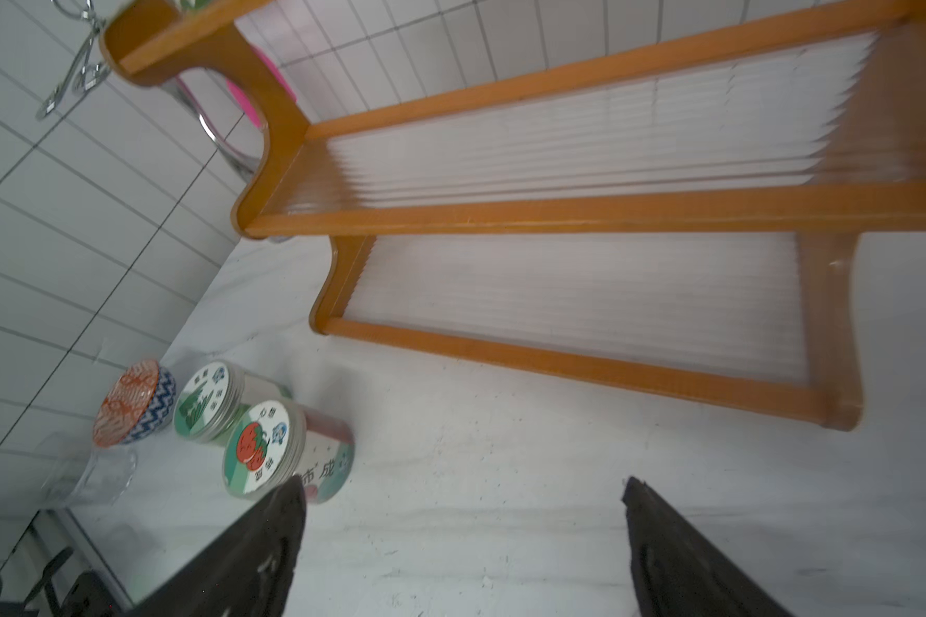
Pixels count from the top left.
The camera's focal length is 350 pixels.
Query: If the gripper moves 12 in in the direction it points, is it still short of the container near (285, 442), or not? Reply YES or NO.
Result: NO.
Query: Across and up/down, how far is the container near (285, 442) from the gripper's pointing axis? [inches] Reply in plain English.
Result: Go 6.0 in to the left and 5.8 in down.
